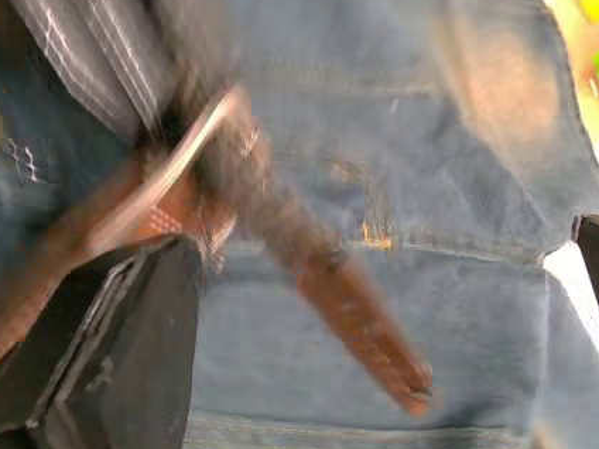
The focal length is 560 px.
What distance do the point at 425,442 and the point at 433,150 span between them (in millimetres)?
140

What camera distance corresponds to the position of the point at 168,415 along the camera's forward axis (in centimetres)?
8.1

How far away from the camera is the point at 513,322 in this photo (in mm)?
255

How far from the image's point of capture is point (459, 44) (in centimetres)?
33.1

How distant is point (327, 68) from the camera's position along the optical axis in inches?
9.79

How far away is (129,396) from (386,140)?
211 millimetres

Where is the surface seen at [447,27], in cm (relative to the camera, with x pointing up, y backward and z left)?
(11.8, -32.6, -8.8)

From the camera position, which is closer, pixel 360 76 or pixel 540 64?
pixel 360 76

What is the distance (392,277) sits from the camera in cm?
23.7

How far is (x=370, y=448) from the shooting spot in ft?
0.703

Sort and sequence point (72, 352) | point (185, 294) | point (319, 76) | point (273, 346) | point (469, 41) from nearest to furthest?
point (72, 352) < point (185, 294) < point (273, 346) < point (319, 76) < point (469, 41)

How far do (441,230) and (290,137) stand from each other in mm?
90

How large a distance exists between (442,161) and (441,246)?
0.049 meters

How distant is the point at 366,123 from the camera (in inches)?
10.03

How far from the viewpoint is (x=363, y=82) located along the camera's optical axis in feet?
0.855

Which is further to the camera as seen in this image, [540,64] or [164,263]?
[540,64]

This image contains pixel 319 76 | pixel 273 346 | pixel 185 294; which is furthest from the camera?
pixel 319 76

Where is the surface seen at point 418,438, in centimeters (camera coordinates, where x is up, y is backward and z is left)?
(-8.9, -22.7, -4.9)

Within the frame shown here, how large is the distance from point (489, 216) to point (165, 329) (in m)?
0.236

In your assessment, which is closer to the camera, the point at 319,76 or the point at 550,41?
the point at 319,76

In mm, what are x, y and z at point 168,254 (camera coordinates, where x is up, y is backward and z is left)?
(-5, -87, 20)

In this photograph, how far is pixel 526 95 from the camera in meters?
0.377

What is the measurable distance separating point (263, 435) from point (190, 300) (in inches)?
4.24
